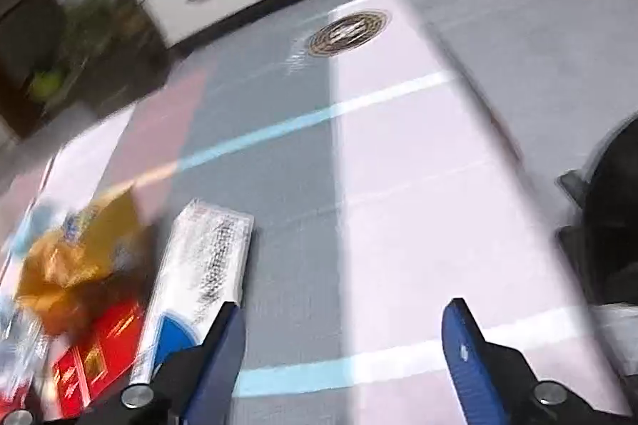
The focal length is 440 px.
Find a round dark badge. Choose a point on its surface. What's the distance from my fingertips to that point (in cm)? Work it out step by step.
Where the fingertips would meet: at (352, 320), depth ~ 12.9 cm
Round dark badge: at (349, 32), depth ~ 43.2 cm
Ahead = object depth - fingertip depth = 43.2 - 12.9 = 30.3 cm
Right of the fingertips ~ 0.0 cm
Down from the fingertips ~ -20.8 cm
Total distance = sqrt(ahead**2 + right**2 + down**2) = sqrt(30.3**2 + 0.0**2 + (-20.8)**2) = 36.8 cm
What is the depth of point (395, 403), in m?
0.183
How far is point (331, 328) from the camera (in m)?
0.221
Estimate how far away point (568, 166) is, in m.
0.745
